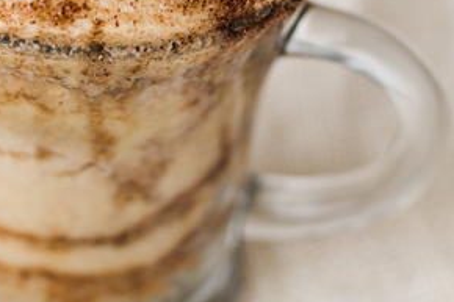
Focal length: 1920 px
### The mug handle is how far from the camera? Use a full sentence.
The camera sees the mug handle at a depth of 39.7 centimetres.

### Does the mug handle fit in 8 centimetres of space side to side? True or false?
true

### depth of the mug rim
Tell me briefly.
The camera depth at the mug rim is 32.0 centimetres.

